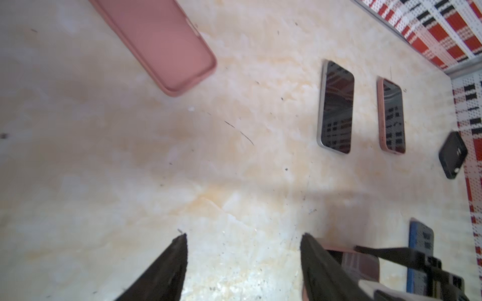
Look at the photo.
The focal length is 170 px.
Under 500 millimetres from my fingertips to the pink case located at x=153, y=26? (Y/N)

Y.

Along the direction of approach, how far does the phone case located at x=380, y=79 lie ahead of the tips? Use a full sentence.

Moving straight along its axis, the tool tip reaches the level of the phone case located at x=380, y=79 after 321 millimetres.

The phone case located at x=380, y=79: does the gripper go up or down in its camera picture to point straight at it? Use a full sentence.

For the fingers to point right at the phone case located at x=380, y=79, the wrist-cam view says move up.

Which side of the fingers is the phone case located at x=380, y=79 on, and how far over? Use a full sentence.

Lining my fingers up with the phone case located at x=380, y=79 takes a sideways move of 295 millimetres right.

